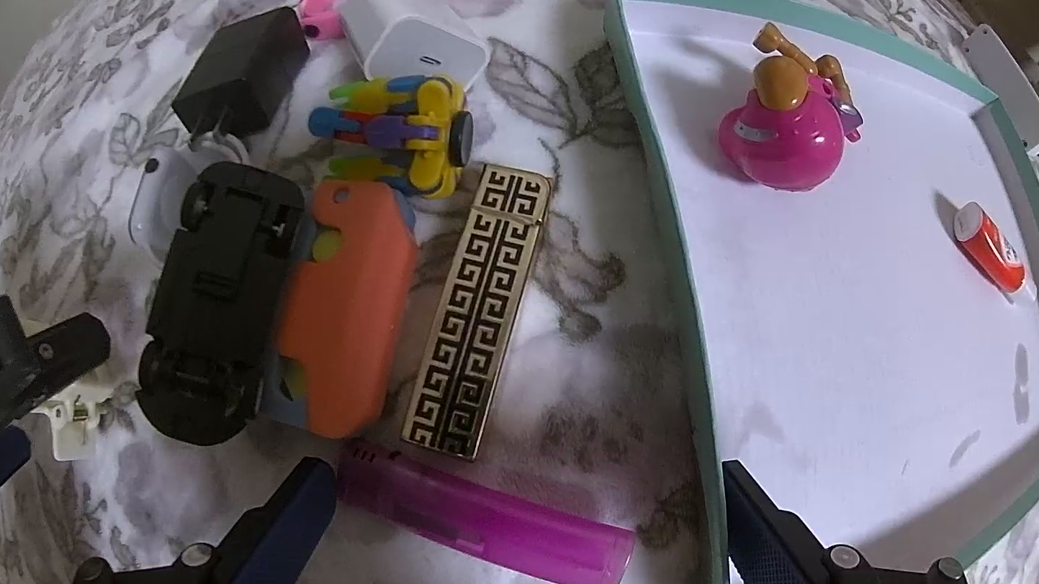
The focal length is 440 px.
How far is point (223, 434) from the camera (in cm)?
9.2
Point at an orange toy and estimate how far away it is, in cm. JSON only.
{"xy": [347, 314], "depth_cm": 10.5}
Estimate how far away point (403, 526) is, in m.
0.104
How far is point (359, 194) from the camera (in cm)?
11.0
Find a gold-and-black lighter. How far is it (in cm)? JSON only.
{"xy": [480, 307], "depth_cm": 11.1}
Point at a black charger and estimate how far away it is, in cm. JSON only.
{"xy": [243, 73], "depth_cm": 11.0}
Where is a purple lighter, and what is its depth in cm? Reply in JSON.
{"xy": [487, 526], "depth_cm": 10.1}
